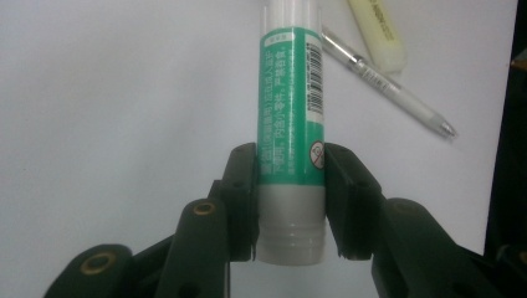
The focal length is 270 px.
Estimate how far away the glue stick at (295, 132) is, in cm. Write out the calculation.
Physical size: about 2.3 cm
Edge pixels: (257, 132), (322, 133)
Size in pixels = sqrt((322 - 257)^2 + (133 - 132)^2) = 65 px
Distance from the camera = focal length * physical size / size in pixels = 270 * 2.3 / 65 = 9.6 cm
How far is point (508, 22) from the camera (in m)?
0.263
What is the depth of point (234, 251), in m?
0.077
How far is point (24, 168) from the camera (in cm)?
14.5
